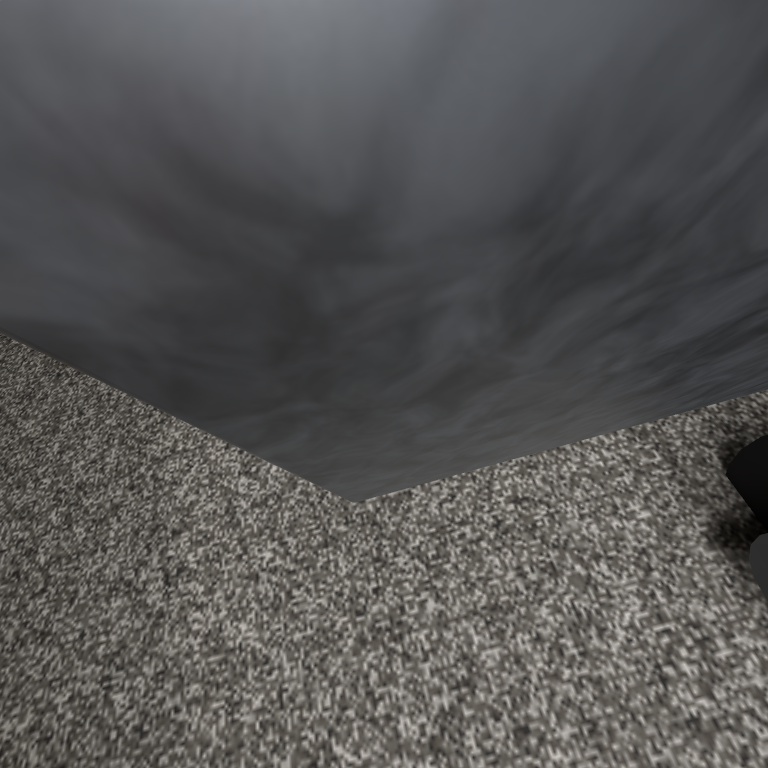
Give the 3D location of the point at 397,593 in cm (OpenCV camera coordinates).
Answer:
(3.4, 53.1, 79.3)

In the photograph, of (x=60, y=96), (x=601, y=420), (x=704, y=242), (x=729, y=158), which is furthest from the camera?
(x=601, y=420)

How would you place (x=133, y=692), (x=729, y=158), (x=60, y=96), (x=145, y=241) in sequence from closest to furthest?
1. (x=60, y=96)
2. (x=145, y=241)
3. (x=729, y=158)
4. (x=133, y=692)

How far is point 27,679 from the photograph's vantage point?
2.664 ft

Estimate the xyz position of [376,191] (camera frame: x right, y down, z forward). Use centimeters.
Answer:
(-0.2, -5.8, 9.4)

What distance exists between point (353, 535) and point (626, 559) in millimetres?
684

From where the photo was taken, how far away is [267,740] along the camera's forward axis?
0.702 m

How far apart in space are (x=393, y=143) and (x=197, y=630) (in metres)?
1.124

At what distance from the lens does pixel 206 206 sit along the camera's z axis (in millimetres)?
87

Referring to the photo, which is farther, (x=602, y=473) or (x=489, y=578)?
(x=602, y=473)

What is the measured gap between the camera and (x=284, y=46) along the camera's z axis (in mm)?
64

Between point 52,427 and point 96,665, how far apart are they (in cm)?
81.8

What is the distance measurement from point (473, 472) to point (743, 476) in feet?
2.114

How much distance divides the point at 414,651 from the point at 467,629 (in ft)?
0.444

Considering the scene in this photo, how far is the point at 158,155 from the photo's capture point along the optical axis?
0.245 ft

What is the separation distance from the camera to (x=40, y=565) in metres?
0.937

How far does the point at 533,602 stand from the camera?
751 mm

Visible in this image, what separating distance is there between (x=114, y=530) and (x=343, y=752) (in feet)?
2.821

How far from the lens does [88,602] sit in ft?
2.871

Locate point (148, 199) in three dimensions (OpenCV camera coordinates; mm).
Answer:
(-62, -48, 82)

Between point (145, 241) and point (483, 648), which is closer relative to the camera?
point (145, 241)

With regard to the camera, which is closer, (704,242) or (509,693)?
(704,242)

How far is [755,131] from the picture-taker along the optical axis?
0.352 ft
